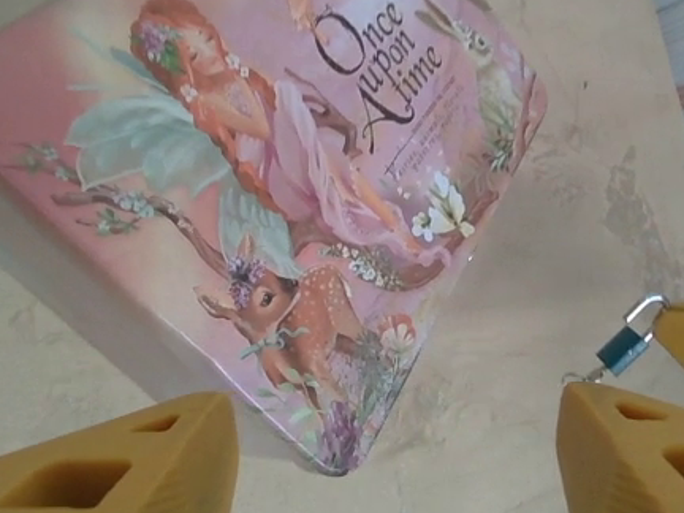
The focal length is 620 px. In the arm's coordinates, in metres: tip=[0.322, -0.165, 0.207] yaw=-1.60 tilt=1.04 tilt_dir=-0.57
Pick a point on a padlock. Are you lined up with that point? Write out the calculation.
Padlock: at (619, 350)
Where the gripper would land if it went straight down: (46, 417)
Gap right in the picture ≈ 0.249 m
Gap up in the picture ≈ 0.038 m
Picture right, in the arm's axes = (cos(yaw), sin(yaw)) = (cos(-1.60), sin(-1.60)) = (-0.029, -1.000)
Picture up, in the arm's axes = (-sin(yaw), cos(yaw)) = (1.000, -0.029)
Move = gap right × picture right + gap up × picture up = 0.249 × (-0.029, -1.000) + 0.038 × (1.000, -0.029) = (0.031, -0.250) m
Target = tip + move = (0.322, -0.165) + (0.031, -0.250) = (0.353, -0.415) m
Distance to move = √(0.031² + (-0.250)²) = 0.252 m
Lined up (within 0.02 m)? 0.252 ≥ 0.02, so no
